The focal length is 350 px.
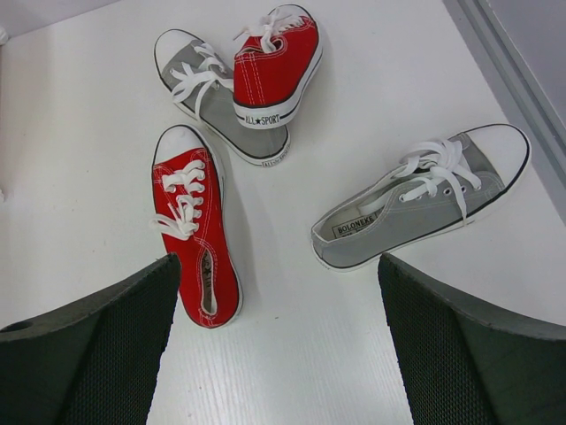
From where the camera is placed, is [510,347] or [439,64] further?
[439,64]

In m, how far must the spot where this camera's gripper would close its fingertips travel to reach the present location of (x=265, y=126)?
0.220

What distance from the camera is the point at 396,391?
1.102 ft

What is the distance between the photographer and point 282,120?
34.3 centimetres

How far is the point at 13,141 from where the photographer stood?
51.2 cm

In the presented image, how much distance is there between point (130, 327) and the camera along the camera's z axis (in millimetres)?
101

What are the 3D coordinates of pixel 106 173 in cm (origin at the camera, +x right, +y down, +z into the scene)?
(-23.8, -5.5, 46.8)

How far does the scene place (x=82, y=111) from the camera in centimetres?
50.8

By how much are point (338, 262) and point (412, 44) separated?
0.313 m

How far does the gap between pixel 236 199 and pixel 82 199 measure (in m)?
0.216

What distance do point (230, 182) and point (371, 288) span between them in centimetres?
20.9

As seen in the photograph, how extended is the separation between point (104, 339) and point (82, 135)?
49.7 cm

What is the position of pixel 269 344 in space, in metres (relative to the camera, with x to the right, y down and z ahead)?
(-0.013, 0.140, 0.367)

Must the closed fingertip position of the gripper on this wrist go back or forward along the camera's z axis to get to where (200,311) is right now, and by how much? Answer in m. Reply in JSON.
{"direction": "forward", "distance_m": 0.171}

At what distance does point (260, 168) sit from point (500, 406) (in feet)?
1.256

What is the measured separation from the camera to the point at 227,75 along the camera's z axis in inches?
15.54

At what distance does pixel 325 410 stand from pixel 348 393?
2.7cm

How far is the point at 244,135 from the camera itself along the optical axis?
0.402m

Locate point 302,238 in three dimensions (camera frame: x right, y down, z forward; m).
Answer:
(0.024, 0.029, 0.397)

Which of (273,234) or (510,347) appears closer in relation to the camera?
(510,347)

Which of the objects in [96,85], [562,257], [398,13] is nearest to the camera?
[562,257]

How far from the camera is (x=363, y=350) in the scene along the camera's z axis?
1.154 ft

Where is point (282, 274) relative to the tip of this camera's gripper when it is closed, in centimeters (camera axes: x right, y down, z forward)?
(0.3, 4.8, 23.9)

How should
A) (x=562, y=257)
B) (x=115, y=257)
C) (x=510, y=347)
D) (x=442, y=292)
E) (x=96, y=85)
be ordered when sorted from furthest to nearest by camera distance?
(x=96, y=85) > (x=115, y=257) > (x=562, y=257) > (x=442, y=292) > (x=510, y=347)

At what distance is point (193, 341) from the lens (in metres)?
0.382

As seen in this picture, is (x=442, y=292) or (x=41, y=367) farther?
(x=442, y=292)

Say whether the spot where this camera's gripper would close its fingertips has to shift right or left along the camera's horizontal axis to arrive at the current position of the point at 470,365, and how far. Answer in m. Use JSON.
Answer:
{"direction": "right", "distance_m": 0.044}
